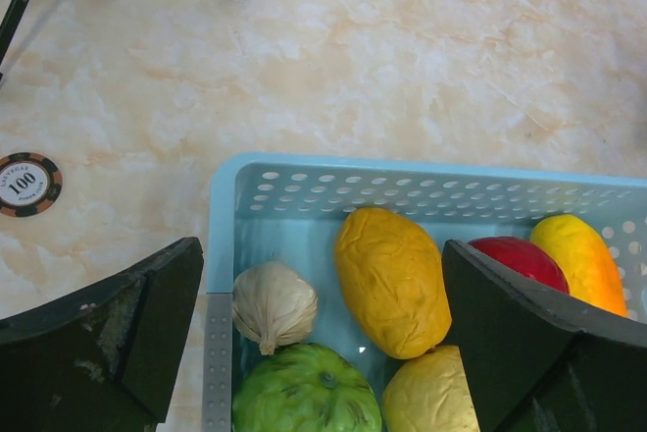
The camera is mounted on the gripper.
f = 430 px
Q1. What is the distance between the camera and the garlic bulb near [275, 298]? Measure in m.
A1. 0.222 metres

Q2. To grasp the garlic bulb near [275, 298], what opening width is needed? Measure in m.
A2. 0.049 metres

